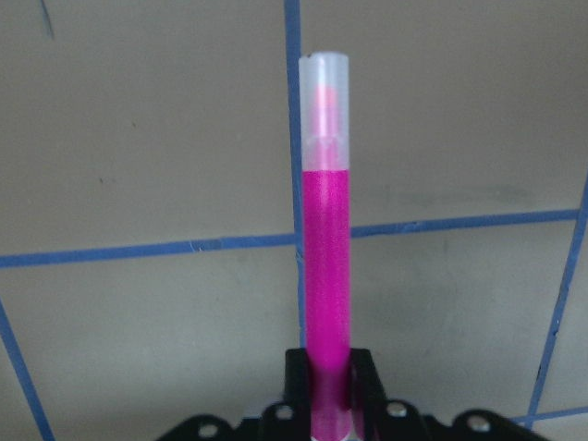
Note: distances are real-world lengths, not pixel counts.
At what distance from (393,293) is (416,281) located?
2.2 cm

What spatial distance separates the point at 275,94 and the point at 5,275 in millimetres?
242

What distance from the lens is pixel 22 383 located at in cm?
36.4

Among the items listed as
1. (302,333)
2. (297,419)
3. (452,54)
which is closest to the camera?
(297,419)

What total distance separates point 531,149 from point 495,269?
106mm

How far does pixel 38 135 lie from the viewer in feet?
0.93

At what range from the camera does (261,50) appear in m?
0.28

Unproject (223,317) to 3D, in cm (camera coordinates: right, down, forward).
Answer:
(-5.9, 8.1, 35.9)

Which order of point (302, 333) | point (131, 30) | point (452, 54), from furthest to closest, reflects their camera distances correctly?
point (302, 333)
point (452, 54)
point (131, 30)

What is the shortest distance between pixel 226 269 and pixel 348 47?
186 millimetres

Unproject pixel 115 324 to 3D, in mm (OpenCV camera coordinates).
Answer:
(-146, 85, 351)

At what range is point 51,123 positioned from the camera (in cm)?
28.3

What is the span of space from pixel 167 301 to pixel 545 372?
14.69 inches

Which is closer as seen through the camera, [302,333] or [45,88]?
[45,88]

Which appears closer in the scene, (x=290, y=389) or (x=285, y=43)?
(x=290, y=389)

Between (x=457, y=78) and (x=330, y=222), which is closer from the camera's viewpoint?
(x=330, y=222)

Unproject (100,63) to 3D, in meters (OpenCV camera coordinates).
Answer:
(-0.122, -0.099, 0.271)

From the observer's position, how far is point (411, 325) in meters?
0.39

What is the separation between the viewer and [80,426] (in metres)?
0.39

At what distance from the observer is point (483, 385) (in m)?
0.43

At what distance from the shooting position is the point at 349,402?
0.15 m

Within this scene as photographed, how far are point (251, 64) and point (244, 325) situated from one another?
0.21m

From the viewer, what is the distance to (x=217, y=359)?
376mm
